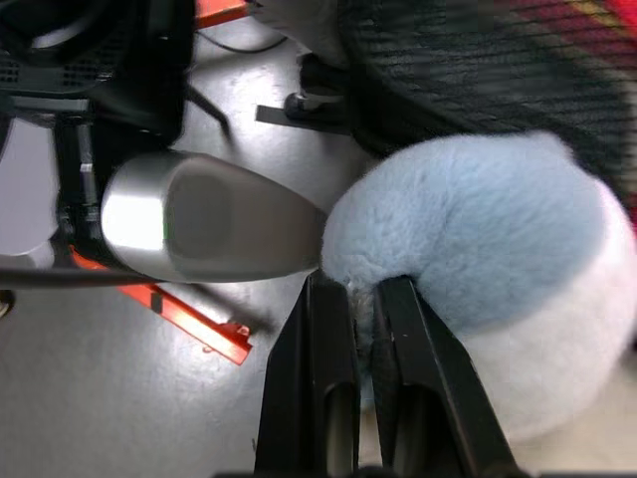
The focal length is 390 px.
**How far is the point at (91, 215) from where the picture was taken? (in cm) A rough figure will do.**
23 centimetres.

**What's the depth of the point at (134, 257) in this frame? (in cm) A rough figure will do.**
Estimated at 22 centimetres.

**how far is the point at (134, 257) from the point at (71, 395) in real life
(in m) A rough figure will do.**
Looks like 0.90 metres.

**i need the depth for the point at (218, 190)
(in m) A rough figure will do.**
The camera is 0.25 metres from the point at (218, 190).

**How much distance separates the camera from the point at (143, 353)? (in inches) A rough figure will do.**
Roughly 35 inches from the viewpoint.

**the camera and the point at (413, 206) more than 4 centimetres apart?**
yes

